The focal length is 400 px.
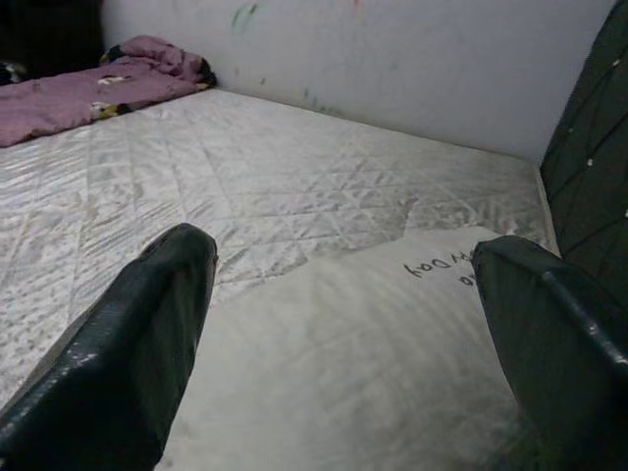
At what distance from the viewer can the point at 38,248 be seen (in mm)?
684

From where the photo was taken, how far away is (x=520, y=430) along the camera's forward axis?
1.217 feet

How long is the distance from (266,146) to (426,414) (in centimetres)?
94.6

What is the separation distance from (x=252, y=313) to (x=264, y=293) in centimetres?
4.2

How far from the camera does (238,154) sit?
1093mm

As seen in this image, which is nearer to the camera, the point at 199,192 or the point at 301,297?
the point at 301,297

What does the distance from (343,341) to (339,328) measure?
0.054 ft

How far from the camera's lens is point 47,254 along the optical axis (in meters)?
0.674

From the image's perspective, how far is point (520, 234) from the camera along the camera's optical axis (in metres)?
0.899

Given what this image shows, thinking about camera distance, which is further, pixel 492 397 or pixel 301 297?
pixel 301 297

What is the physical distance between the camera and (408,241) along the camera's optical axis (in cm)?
57.6

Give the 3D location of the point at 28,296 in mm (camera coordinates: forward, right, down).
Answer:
(590, -423, 97)

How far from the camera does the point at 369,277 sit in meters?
0.465

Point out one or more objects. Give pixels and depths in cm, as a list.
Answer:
- pillow (372, 352): 36.8 cm

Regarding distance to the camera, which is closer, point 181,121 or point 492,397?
point 492,397

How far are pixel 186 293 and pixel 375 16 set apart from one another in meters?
1.413

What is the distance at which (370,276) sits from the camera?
46.7 cm

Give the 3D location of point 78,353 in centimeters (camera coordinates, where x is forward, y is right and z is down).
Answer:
(5.6, -3.3, 1.7)
